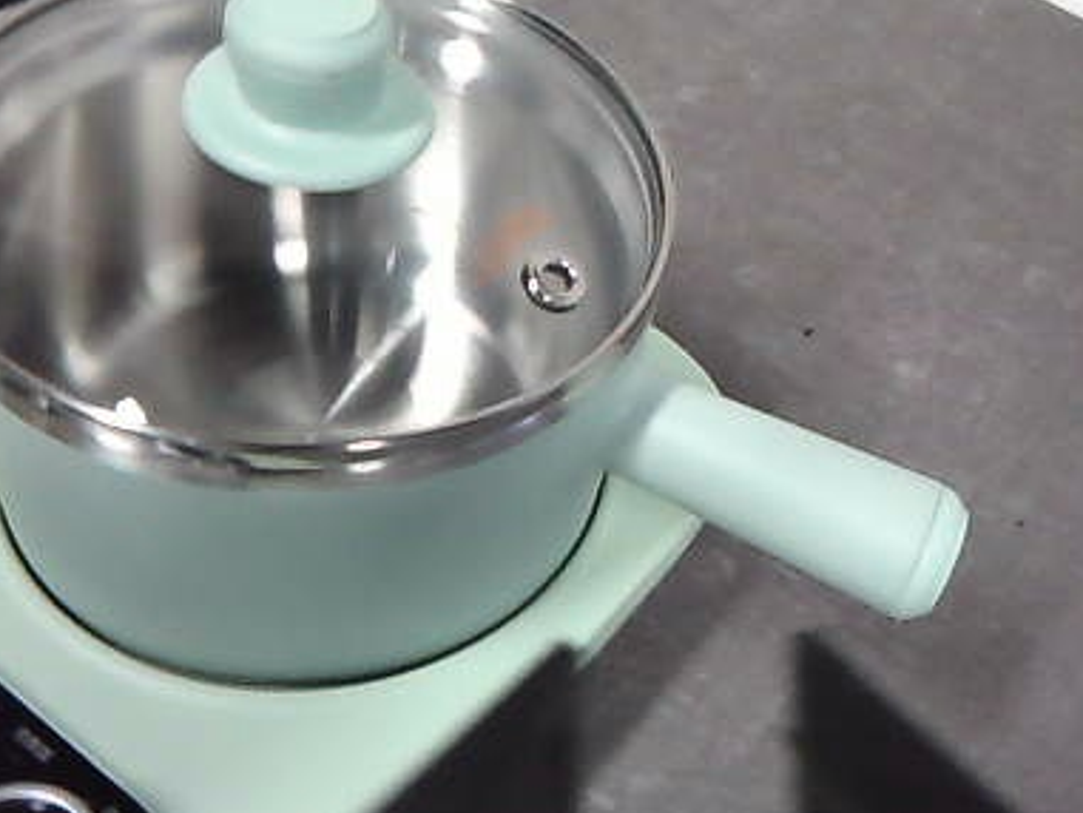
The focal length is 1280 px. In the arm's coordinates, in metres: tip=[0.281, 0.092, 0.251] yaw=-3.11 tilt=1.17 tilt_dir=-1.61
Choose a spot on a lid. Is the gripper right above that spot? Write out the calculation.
Lid: pixel (339, 223)
Spot straight below the gripper: below the image
Gap right in the image: about -0.061 m
Gap up in the image: about 0.142 m
Image right, in the arm's axes = (cos(yaw), sin(yaw)) = (cos(-3.11), sin(-3.11)) = (-1.000, -0.032)
Image up, in the arm's axes = (-sin(yaw), cos(yaw)) = (0.032, -1.000)
Move = gap right * image right + gap up * image up = -0.061 * (-1.000, -0.032) + 0.142 * (0.032, -1.000) = (0.066, -0.140) m
Goal = tip + move = (0.281, 0.092) + (0.066, -0.140) = (0.347, -0.048) m
Distance to move = sqrt(0.066^2 + (-0.140)^2) = 0.155 m
Lined up (within 0.02 m)? 0.155 >= 0.02, so no
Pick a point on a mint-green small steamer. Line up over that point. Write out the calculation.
Mint-green small steamer: pixel (282, 234)
Spot straight below the gripper: below the image
Gap right in the image: about -0.072 m
Gap up in the image: about 0.140 m
Image right, in the arm's axes = (cos(yaw), sin(yaw)) = (cos(-3.11), sin(-3.11)) = (-1.000, -0.032)
Image up, in the arm's axes = (-sin(yaw), cos(yaw)) = (0.032, -1.000)
Move = gap right * image right + gap up * image up = -0.072 * (-1.000, -0.032) + 0.140 * (0.032, -1.000) = (0.076, -0.138) m
Goal = tip + move = (0.281, 0.092) + (0.076, -0.138) = (0.357, -0.046) m
Distance to move = sqrt(0.076^2 + (-0.138)^2) = 0.158 m
Already lined up (within 0.02 m)? 0.158 >= 0.02, so no
